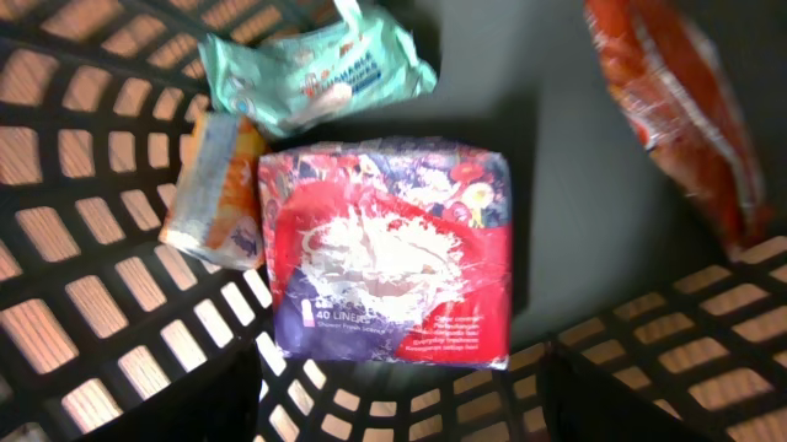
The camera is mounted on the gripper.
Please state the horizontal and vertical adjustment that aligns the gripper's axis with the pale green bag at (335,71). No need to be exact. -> left: 3 cm, up: 5 cm
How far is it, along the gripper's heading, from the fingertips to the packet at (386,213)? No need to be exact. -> 11 cm
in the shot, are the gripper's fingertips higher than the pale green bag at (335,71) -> no
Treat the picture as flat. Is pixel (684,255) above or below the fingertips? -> above
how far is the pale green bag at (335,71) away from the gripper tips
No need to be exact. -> 15 cm
